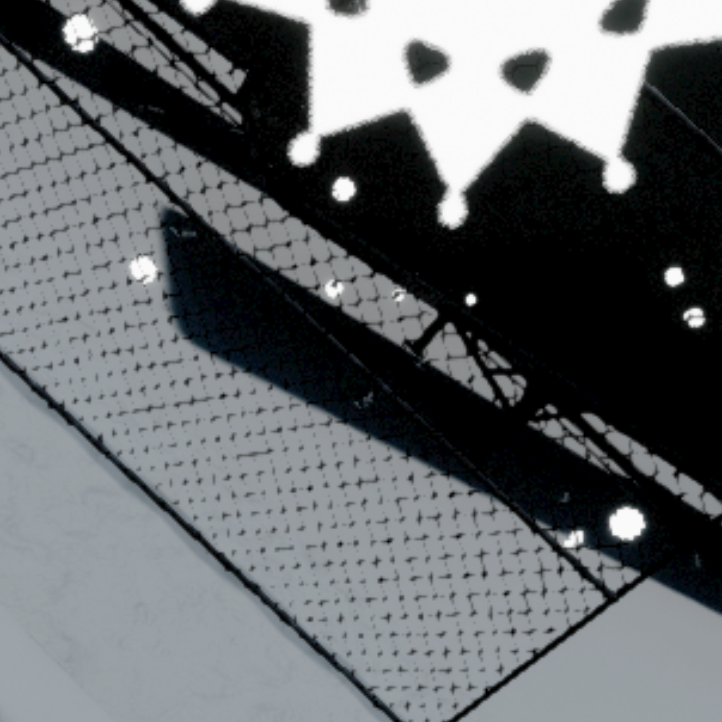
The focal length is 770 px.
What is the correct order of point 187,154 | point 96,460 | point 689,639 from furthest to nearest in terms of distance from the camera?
point 187,154, point 689,639, point 96,460

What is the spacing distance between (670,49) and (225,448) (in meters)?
4.24

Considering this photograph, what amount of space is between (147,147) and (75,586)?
7.35m

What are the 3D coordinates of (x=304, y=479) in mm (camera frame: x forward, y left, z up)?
(5831, 444, -947)

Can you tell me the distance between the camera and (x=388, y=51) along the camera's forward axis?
0.97ft

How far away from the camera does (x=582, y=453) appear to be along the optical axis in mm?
12460

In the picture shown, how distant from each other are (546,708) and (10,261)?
503 centimetres

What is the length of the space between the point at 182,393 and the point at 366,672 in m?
2.50

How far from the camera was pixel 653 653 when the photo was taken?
7838 millimetres

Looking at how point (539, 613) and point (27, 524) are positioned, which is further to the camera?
point (539, 613)

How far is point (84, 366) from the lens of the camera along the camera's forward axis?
481 cm

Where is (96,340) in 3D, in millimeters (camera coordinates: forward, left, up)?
(5183, 1802, 104)

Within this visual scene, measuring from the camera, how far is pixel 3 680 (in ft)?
8.31

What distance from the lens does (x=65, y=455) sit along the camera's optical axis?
13.3 ft

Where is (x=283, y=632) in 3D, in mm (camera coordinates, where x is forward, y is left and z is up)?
(4064, 437, -1531)

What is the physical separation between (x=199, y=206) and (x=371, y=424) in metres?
3.50

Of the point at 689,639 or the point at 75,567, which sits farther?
the point at 689,639

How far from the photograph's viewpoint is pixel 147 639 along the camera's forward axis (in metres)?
3.37

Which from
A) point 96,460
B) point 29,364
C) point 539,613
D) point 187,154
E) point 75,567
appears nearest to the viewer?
point 75,567

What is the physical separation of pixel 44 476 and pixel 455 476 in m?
4.98

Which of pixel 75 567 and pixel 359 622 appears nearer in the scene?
pixel 75 567

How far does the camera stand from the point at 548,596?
283 inches

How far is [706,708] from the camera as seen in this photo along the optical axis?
7.63 meters
